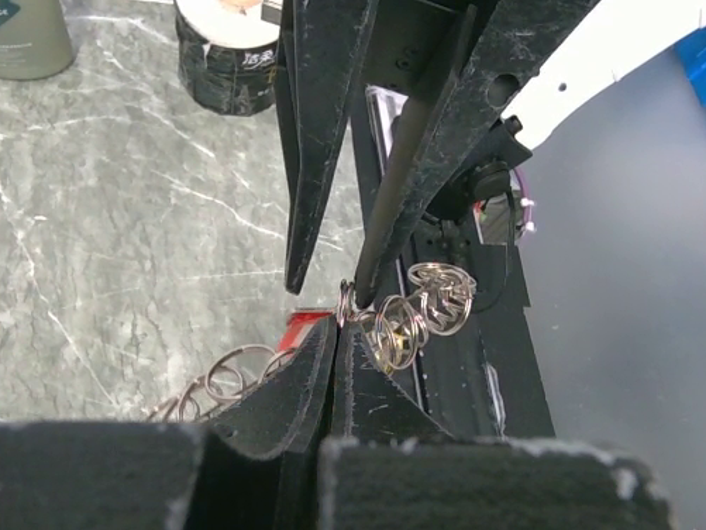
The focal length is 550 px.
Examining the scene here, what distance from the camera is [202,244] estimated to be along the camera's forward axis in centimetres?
48.2

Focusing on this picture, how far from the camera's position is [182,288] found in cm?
46.2

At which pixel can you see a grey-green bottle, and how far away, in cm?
(7, 4), 43.0 cm

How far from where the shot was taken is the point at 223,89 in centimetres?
50.7

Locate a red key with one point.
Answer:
[292,337]

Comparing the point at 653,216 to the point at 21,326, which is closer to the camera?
the point at 21,326

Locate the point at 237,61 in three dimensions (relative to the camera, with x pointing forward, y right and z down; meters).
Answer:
(0.472, -0.098, -0.174)

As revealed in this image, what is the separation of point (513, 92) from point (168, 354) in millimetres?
373

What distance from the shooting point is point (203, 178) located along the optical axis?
509 mm

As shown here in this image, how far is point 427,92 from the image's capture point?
160 millimetres

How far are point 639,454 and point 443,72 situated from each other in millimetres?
485

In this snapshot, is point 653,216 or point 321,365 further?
point 653,216

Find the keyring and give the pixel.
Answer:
(420, 312)

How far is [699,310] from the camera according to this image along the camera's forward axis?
0.589 m

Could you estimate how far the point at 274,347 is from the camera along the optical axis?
1.513 feet

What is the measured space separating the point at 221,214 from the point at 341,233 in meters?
0.110

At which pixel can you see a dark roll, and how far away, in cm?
[233,33], 45.7 cm

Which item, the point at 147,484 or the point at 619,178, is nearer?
the point at 147,484

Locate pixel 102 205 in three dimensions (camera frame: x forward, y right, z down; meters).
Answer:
(0.474, -0.215, -0.051)

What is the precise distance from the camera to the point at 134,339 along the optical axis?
436mm
